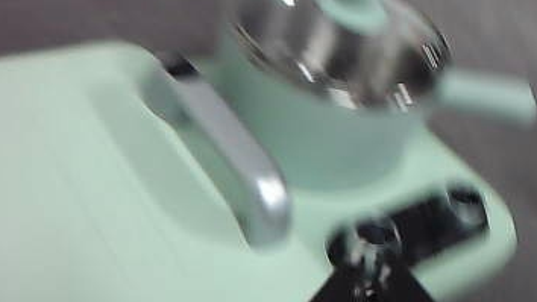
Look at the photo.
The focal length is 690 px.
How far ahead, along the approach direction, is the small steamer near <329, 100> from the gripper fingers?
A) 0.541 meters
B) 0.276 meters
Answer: B
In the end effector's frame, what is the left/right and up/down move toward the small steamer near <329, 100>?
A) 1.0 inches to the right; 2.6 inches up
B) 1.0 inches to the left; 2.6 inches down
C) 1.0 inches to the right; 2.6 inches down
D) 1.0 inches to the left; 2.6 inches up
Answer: B
